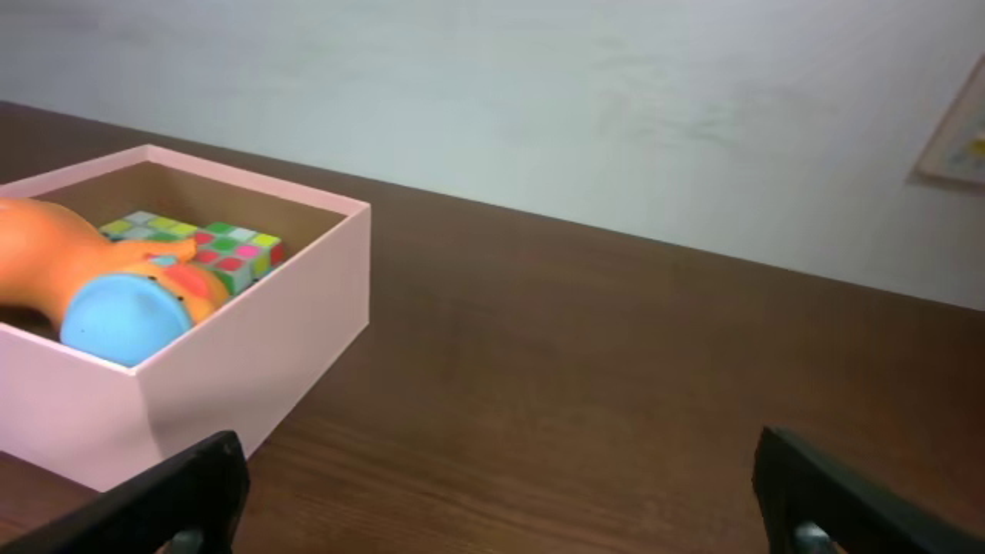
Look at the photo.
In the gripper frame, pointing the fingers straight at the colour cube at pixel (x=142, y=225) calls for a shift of 253 mm left and 45 mm down.
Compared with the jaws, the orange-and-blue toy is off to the left.
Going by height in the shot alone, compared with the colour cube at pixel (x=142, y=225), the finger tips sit lower.
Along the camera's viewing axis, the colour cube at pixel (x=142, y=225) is 360 mm out.
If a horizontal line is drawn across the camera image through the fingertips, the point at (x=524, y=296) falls above it.
